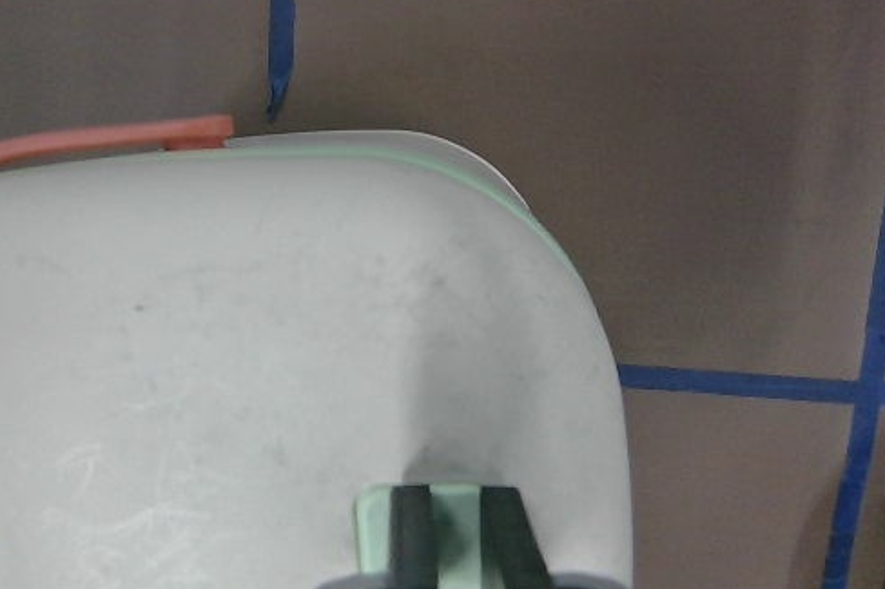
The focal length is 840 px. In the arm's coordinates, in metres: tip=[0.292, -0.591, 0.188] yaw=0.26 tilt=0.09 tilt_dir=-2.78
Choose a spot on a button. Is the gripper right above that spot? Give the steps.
Button: pixel (372, 521)
Going straight down, the gripper lands at: (455, 539)
Gap right in the picture ≈ -0.016 m
Gap up in the picture ≈ 0.003 m
Picture right, in the arm's axes = (cos(yaw), sin(yaw)) = (cos(0.26), sin(0.26)) = (0.966, 0.257)
Picture up, in the arm's axes = (-sin(yaw), cos(yaw)) = (-0.257, 0.966)
Move = gap right · picture right + gap up · picture up = -0.016 · (0.966, 0.257) + 0.003 · (-0.257, 0.966) = (-0.016, -0.001) m
Target = tip + move = (0.292, -0.591) + (-0.016, -0.001) = (0.276, -0.592) m
Length of the move = √((-0.016)² + (-0.001)²) = 0.016 m
Lined up (within 0.02 m)? 0.016 < 0.02, so yes
